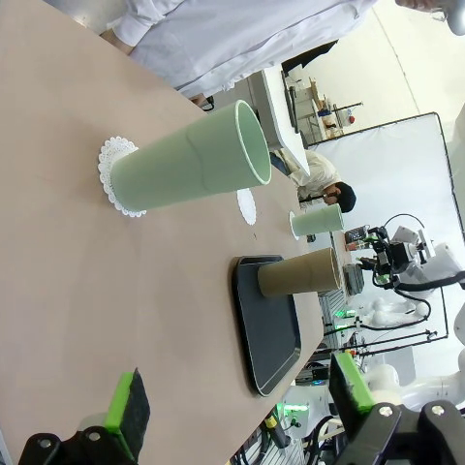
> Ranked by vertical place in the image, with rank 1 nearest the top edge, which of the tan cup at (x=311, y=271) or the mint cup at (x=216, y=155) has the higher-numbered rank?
The tan cup
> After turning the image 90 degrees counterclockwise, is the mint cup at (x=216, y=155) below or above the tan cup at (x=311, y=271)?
Below
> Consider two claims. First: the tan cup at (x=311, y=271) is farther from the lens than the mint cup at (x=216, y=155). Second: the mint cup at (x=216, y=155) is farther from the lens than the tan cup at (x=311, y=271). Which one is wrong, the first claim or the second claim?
The second claim
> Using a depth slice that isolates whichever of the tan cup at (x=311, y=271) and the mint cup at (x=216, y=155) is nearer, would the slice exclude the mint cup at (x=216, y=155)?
No
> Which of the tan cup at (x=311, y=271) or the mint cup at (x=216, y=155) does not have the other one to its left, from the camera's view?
The mint cup
